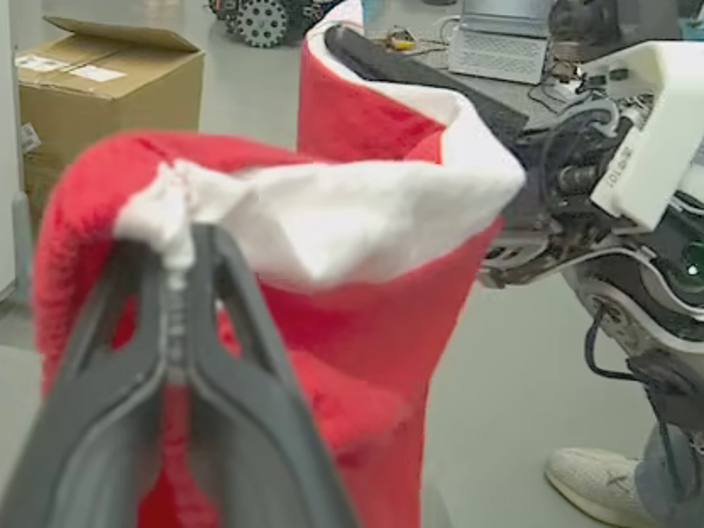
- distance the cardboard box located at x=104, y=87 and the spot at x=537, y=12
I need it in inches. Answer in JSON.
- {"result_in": 73.5}
